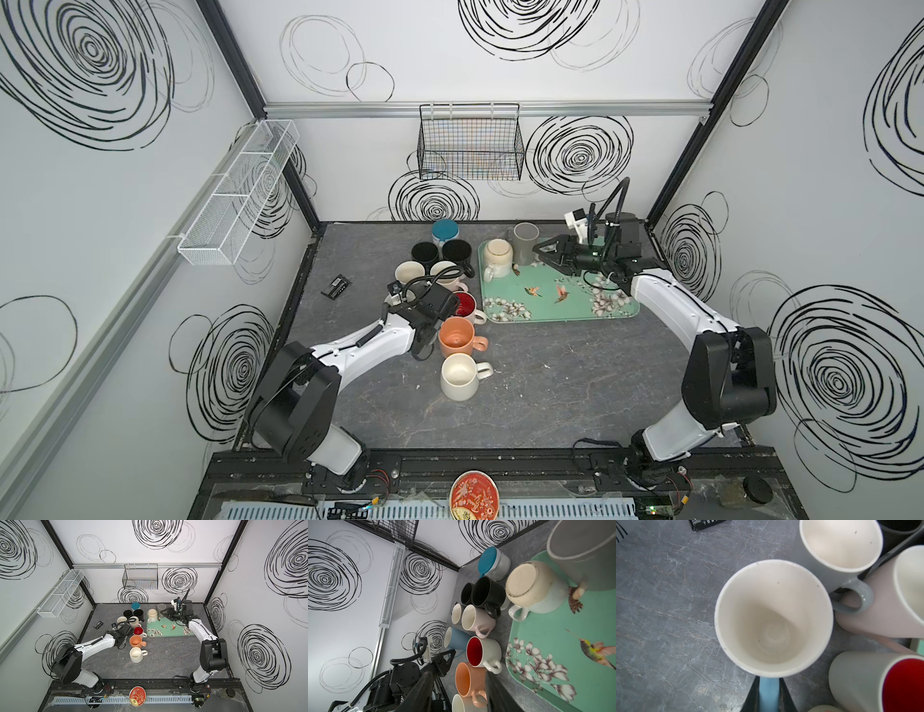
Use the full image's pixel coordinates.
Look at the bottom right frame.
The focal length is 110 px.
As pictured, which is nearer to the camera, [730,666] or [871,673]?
[871,673]

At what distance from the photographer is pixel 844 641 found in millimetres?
183

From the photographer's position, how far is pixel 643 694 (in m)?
0.154

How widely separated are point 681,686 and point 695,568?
0.609 feet

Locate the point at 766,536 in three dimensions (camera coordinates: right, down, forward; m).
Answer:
(-0.005, -0.157, 0.222)

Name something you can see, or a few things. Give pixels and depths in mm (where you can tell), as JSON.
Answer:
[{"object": "light blue mug", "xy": [772, 619]}, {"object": "grey-white mug", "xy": [839, 548]}, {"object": "pink mug", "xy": [890, 612], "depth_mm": 99}]

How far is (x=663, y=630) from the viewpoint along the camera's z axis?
174mm

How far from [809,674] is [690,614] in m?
0.215

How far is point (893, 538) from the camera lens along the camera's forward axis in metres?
0.117

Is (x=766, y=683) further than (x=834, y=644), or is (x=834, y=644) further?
(x=834, y=644)

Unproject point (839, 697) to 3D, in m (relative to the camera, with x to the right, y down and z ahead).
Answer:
(0.094, 0.099, 0.143)

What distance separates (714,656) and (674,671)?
61mm

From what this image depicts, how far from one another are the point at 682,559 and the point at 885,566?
0.980ft

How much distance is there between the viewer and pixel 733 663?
16.9 cm

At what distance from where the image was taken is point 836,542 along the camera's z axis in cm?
13.0

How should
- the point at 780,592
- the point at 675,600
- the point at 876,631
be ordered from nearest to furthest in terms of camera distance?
the point at 780,592, the point at 876,631, the point at 675,600

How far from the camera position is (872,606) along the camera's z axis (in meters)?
0.111

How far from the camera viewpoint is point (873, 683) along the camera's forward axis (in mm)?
99
